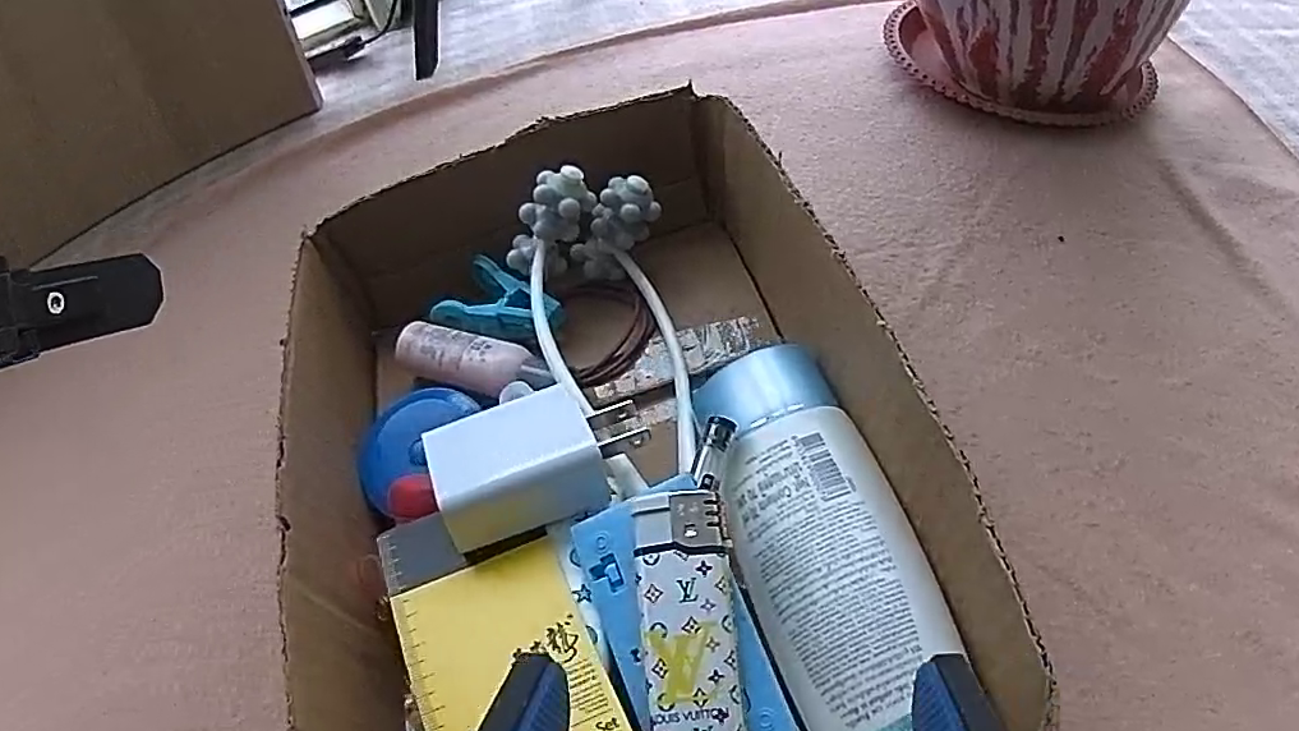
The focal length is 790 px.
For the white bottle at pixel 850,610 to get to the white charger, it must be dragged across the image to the left.
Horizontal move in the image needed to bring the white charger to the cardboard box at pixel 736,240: right.
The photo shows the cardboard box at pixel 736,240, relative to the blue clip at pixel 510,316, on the right.
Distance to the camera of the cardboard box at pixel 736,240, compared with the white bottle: farther.
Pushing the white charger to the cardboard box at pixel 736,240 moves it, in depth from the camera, farther
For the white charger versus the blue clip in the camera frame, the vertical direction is down.
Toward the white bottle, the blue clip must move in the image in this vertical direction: down.
